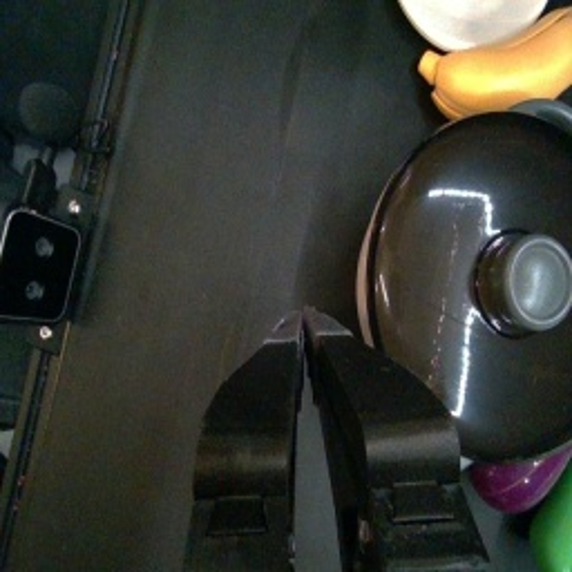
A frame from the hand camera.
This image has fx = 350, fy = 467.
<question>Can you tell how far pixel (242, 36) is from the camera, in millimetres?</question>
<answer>215</answer>
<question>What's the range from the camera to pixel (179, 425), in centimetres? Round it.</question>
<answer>20</answer>
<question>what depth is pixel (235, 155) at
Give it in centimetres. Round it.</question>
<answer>21</answer>
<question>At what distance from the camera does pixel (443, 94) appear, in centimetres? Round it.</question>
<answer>20</answer>
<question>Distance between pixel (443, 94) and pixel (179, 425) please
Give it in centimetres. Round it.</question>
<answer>21</answer>
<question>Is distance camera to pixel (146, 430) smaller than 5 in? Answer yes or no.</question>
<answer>no</answer>
